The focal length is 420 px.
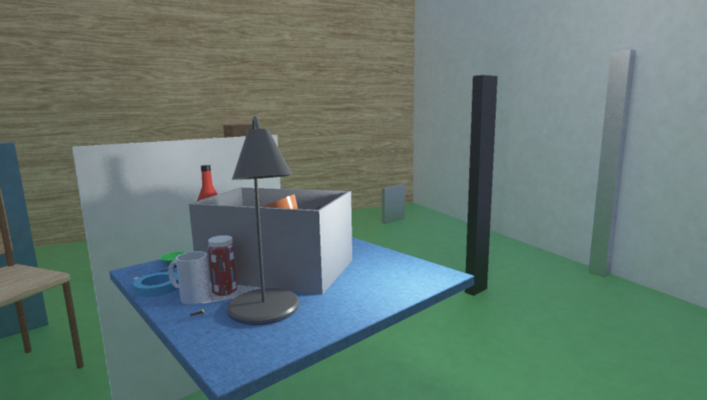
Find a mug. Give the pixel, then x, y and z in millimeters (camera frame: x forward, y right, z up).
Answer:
[192, 277], at (1022, -393, -189)

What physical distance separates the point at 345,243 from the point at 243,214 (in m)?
0.313

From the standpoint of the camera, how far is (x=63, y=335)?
2.272m

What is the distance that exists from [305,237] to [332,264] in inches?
5.24

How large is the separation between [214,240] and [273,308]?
0.237 metres

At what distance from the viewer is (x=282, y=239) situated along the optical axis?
3.532 feet

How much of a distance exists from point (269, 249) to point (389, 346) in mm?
1235

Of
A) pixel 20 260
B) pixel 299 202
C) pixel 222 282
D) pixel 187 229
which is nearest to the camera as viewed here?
pixel 222 282

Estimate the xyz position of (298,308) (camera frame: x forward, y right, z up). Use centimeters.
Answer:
(100.2, -13.2, -26.0)

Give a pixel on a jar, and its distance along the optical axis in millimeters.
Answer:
[222, 265], 1057 millimeters

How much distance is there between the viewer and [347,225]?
4.122ft

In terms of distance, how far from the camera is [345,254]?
1.252m

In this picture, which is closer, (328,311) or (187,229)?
(328,311)

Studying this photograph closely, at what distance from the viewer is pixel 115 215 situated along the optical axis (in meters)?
1.486

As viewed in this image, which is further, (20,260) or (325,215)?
(20,260)

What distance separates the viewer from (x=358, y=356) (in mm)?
2021

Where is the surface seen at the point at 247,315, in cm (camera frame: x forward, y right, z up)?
(93.6, -23.7, -25.7)

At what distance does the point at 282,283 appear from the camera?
1104 millimetres

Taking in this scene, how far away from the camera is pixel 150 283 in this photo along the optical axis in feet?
3.807
